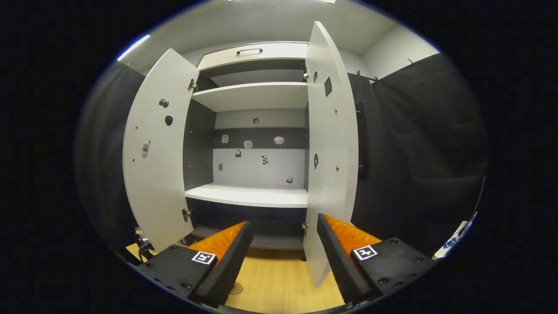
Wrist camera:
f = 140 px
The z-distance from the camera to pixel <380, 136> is 86.7 cm.
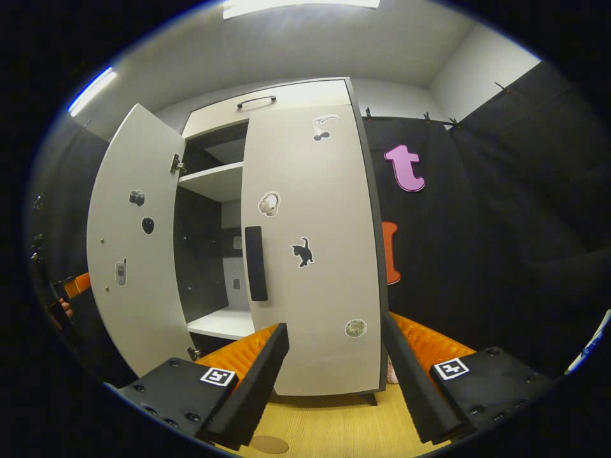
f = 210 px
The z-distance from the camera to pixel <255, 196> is 40.0 cm.
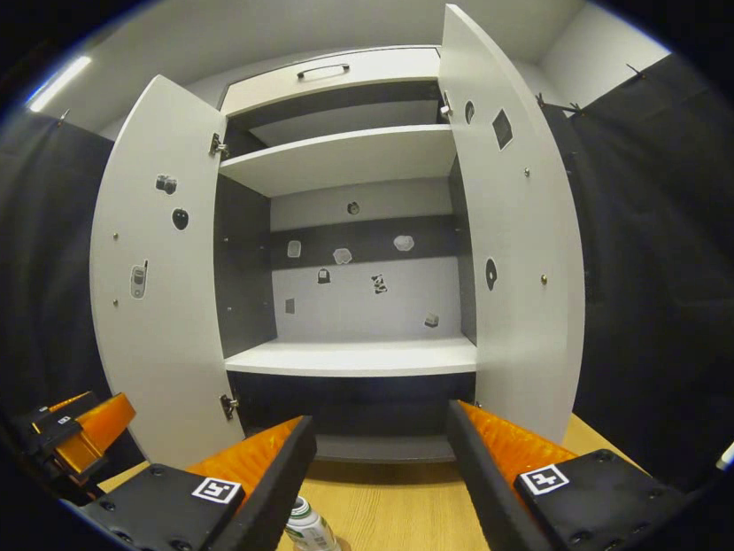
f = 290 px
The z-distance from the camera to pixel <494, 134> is 25.7 cm.
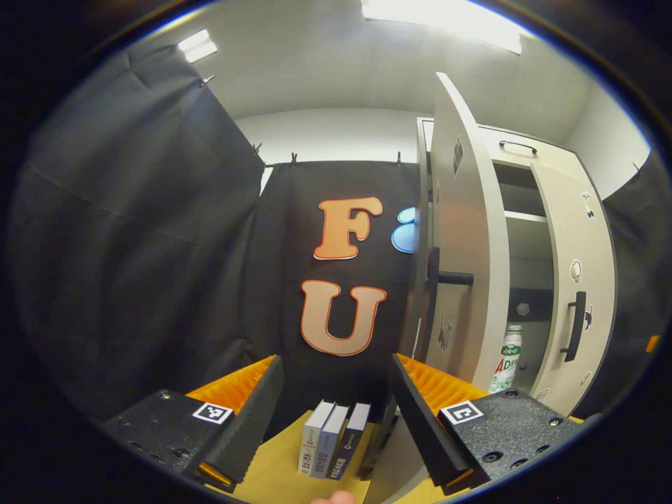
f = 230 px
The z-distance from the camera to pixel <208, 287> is 61.0 cm.
